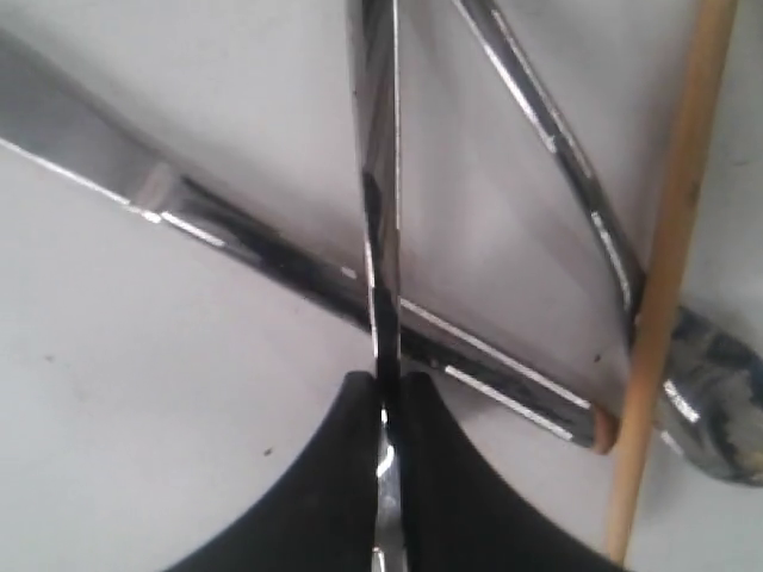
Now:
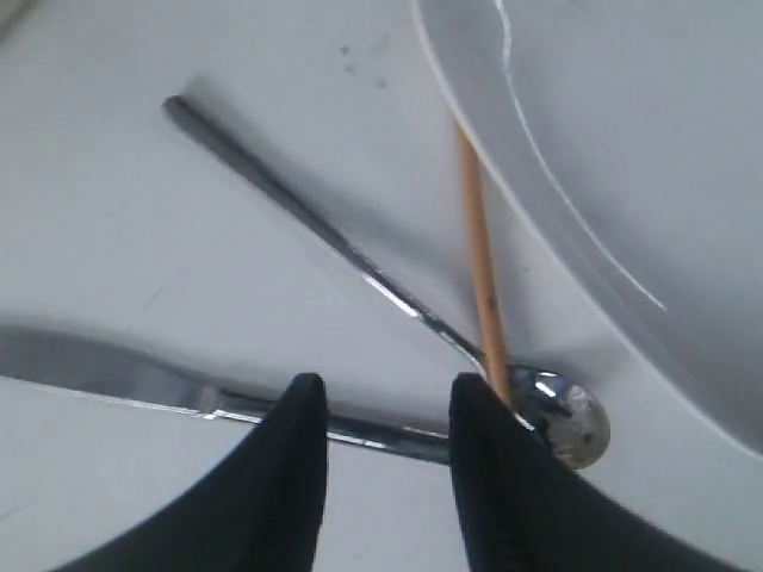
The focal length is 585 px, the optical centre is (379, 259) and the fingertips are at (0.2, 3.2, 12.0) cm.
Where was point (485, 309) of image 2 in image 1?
[679, 200]
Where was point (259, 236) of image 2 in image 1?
out of view
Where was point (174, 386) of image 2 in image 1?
[110, 149]
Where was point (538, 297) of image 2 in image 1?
[750, 211]
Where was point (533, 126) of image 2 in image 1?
out of view
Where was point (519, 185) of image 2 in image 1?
out of view
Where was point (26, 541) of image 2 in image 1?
out of view
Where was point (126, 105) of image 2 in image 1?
out of view
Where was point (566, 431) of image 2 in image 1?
[756, 436]
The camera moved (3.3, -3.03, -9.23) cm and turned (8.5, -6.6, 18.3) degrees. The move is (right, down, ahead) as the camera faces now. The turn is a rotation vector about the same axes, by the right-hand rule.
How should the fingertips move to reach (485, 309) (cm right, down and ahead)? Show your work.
Same point in image 1: (679, 200)
Lens distortion: small
Without the rotation = (679, 200) rotated by (-8.5, 6.6, -18.3) degrees = (740, 178)
Shift in x = 740 - 485 = 255 px
Pixels from centre = 740 - 379 = 361 px
Depth = (focal length * move right - pixels from centre * move ahead) / shift = (585 * 3.3 - 361 * (-9.23)) / 255 = (1930.5 - (-3332.03)) / 255 = 5262.53 / 255 = 20.6 cm
Right of the camera = (x - centre x) * depth / focal length = (485 - 379) * 20.6 / 585 = 3.7 cm
Down from the camera = (y - centre y) * depth / focal length = (309 - 259) * 20.6 / 585 = 1.8 cm
Offset = (right, down, depth) - fingertips = (3.7, 1.8, 20.6) - (0.2, 3.2, 12.0) = (3.5, -1.4, 8.6) cm
Would closing now pinch that exact spot? no
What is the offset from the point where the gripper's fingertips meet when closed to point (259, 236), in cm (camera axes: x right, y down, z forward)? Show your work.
Same point in image 1: out of view, so can't triangulate
Estimated depth ≈ 21.7 cm
Right of the camera = (x - centre x) * depth / focal length = (259 - 379) * 21.7 / 585 = -4.5 cm
Down from the camera = (y - centre y) * depth / focal length = (236 - 259) * 21.7 / 585 = -0.9 cm
Offset = (right, down, depth) - fingertips = (-4.5, -0.9, 21.7) - (0.2, 3.2, 12.0) = (-4.7, -4.1, 9.7) cm
Would closing now pinch that exact spot? no
